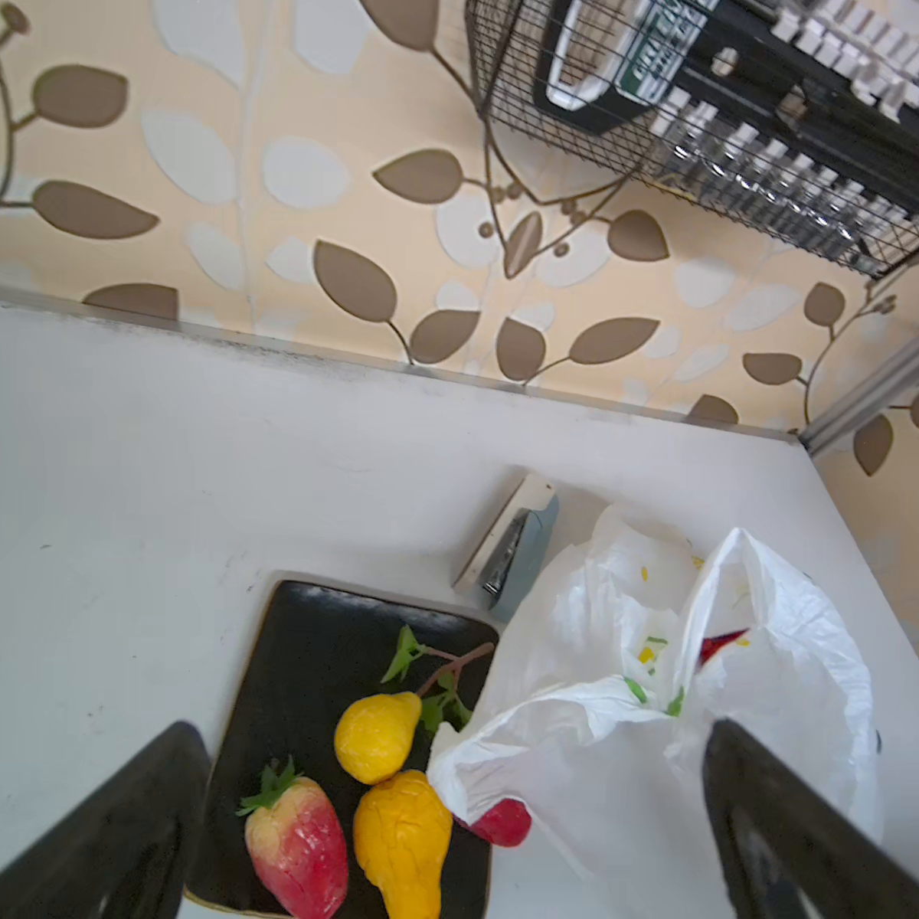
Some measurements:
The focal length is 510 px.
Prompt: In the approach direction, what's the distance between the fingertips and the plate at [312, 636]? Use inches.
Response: 9.9 inches.

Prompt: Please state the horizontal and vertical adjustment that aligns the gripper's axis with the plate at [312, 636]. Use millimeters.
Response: 114 millimeters left, 218 millimeters down.

